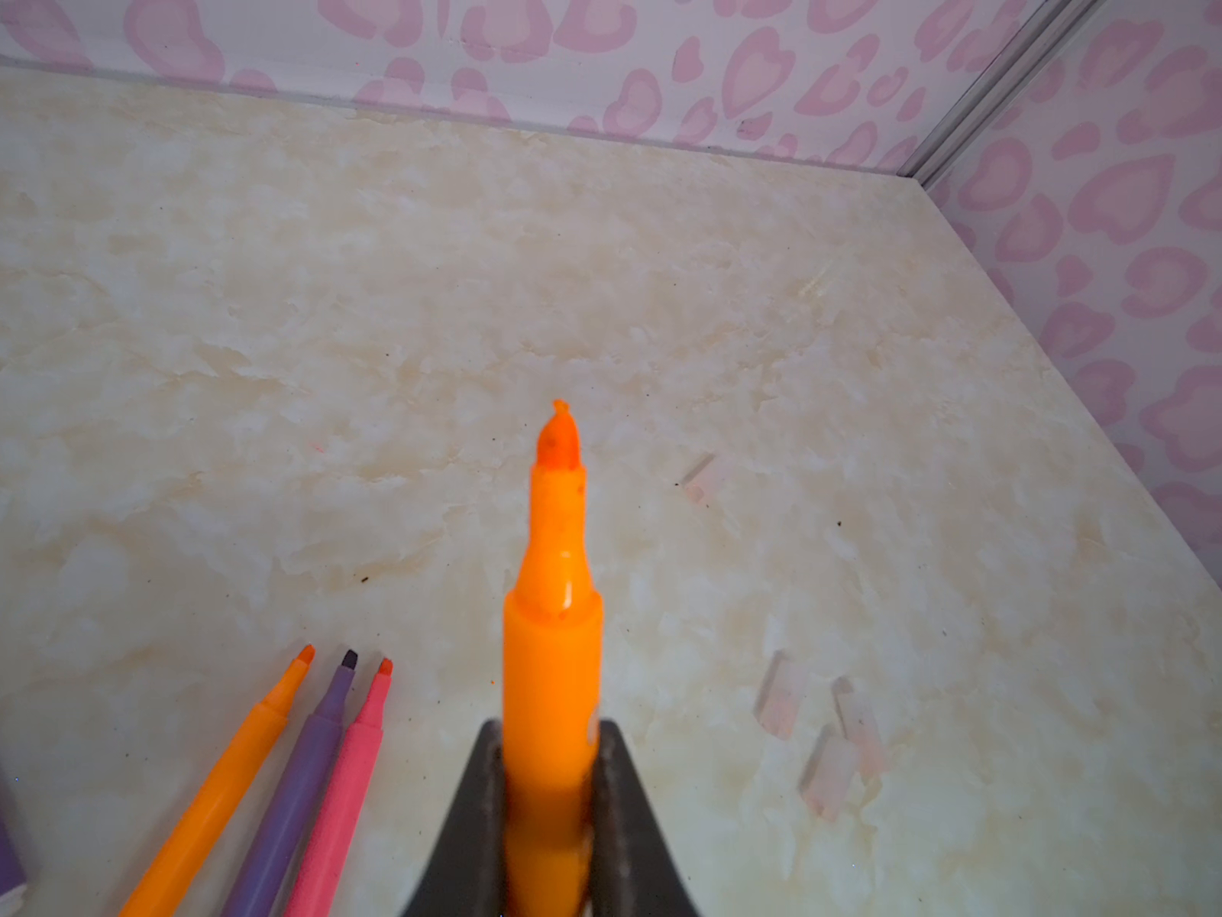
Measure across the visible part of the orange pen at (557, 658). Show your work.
True size: about 1.3 cm
Edge pixels: (503, 658), (600, 659)
Size in the image = sqrt((600 - 503)^2 + (659 - 658)^2) = 97 px
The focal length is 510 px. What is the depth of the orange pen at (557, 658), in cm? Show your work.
Depth = focal length * true size / size in the image = 510 * 1.3 / 97 = 6.8 cm
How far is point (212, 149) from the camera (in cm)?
34.6
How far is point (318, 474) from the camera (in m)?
0.266
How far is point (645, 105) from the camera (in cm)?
50.2
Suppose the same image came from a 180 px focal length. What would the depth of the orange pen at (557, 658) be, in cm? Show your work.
Depth = focal length * true size / size in the image = 180 * 1.3 / 97 = 2.4 cm
